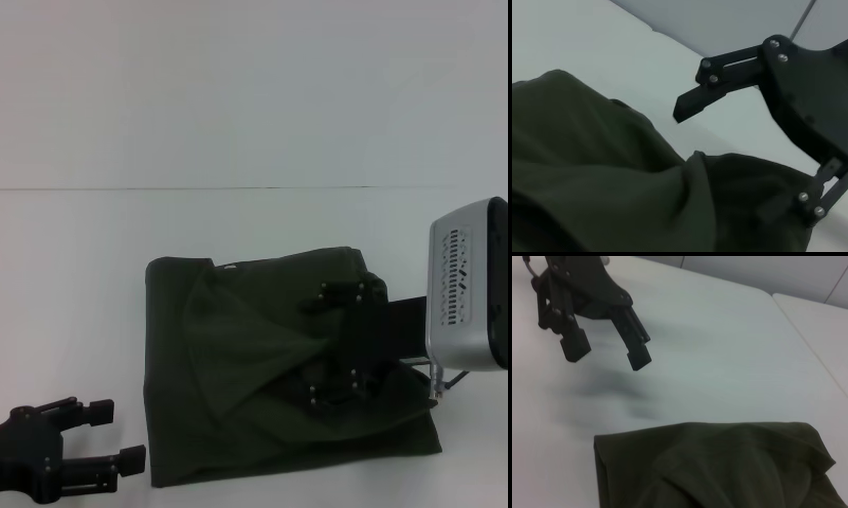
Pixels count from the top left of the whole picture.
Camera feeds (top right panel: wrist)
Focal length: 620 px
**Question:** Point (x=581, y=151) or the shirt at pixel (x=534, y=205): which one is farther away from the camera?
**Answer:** point (x=581, y=151)

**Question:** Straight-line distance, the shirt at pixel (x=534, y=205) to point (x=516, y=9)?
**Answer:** 41.7 cm

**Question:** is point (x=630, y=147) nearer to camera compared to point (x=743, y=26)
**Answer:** yes

